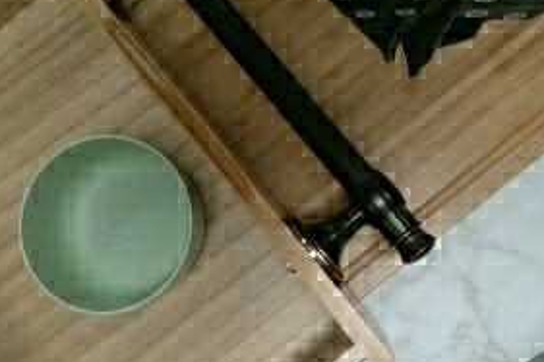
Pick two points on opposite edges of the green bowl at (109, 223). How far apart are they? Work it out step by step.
True span ≈ 11.5 cm
Edges: (54, 155), (162, 290)
Apparent span = √((162 - 54)² + (290 - 155)²) = 173 px
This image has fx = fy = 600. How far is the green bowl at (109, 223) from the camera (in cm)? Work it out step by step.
Distance = focal length · true span / apparent span = 600 · 11.5 / 173 = 39.9 cm
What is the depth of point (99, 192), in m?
0.424
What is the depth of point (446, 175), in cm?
42.5
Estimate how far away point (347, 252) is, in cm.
42.1
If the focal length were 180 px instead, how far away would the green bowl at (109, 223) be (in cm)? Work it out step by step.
Distance = focal length · true span / apparent span = 180 · 11.5 / 173 = 12.0 cm
